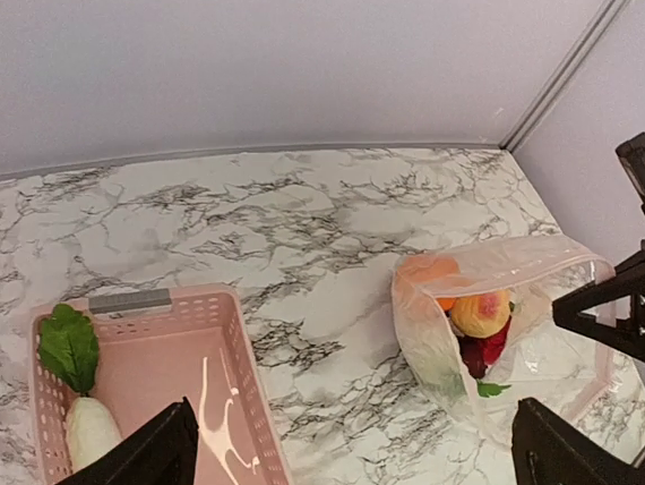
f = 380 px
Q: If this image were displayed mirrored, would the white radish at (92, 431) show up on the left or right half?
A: right
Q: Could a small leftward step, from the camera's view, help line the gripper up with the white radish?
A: yes
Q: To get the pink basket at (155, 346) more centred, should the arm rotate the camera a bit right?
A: no
